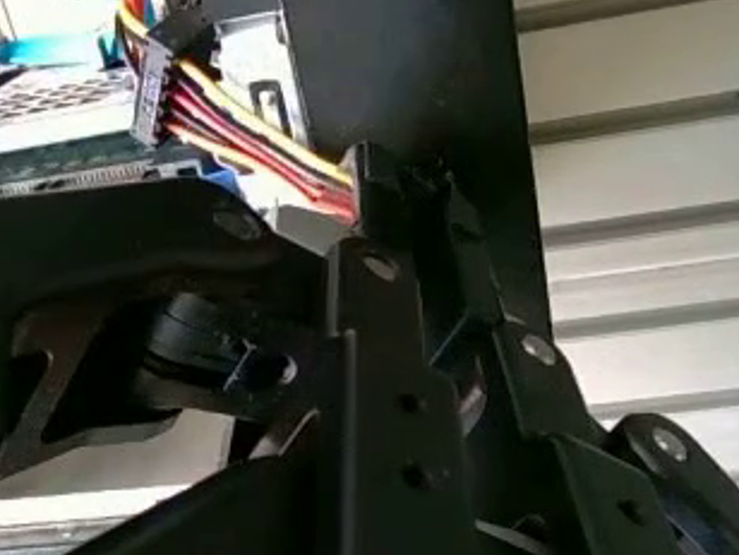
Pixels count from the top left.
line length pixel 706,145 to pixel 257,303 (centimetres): 25.9
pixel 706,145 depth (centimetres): 33.2
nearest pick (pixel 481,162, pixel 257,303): pixel 257,303
